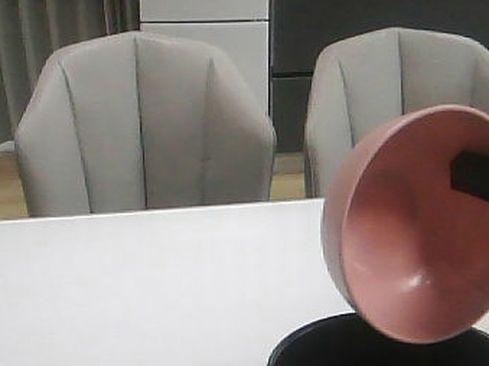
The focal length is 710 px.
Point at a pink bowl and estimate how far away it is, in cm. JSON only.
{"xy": [419, 250], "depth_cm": 43.4}
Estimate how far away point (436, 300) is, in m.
0.420
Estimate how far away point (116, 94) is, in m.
1.372
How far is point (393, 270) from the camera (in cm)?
42.7
